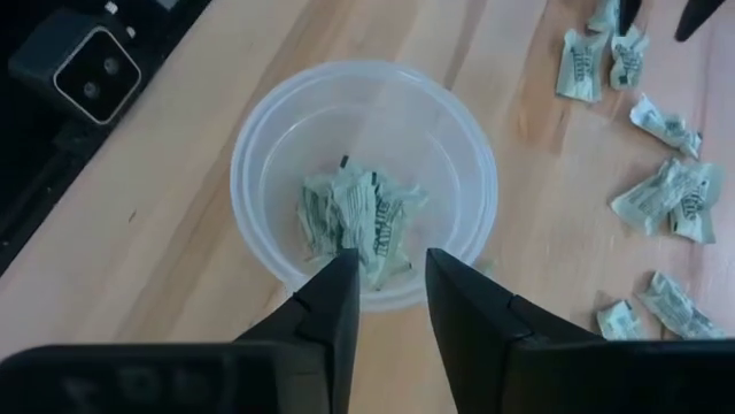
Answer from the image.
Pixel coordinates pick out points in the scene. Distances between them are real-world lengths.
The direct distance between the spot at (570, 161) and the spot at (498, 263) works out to 93 mm.
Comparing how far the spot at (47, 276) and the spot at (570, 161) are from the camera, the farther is the spot at (570, 161).
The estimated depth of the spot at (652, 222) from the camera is 243 mm.
